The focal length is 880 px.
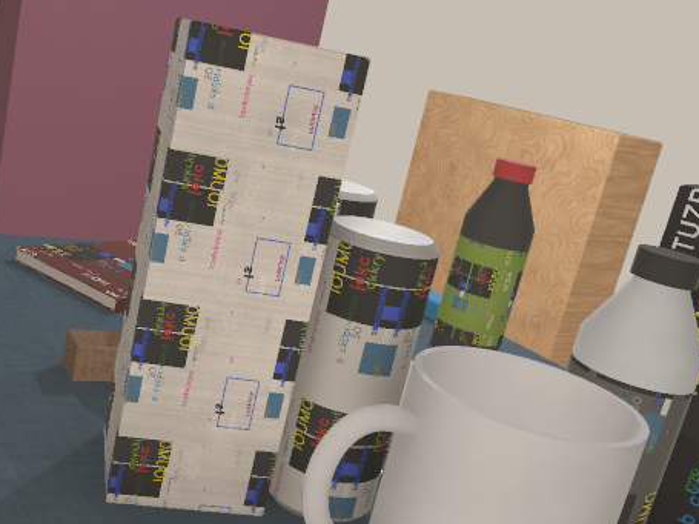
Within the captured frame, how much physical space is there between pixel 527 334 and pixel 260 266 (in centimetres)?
143.5

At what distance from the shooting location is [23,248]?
0.66m

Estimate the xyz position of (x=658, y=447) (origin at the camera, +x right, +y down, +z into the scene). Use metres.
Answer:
(0.143, 0.087, 0.426)

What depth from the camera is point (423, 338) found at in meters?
0.72

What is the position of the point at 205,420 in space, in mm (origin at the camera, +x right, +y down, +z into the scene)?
(-61, 67, 368)

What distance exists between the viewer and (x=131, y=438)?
361mm

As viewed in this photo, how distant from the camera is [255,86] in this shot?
33.5 cm

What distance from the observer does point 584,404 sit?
375mm

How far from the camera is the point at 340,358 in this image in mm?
377

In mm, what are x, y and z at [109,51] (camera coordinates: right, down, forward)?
(-540, -476, 1942)

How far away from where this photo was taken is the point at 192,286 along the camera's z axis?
350 millimetres

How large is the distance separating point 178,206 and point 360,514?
167mm

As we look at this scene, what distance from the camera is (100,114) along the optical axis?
1.97 meters

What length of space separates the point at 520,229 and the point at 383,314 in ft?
1.04

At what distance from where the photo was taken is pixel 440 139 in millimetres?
1946
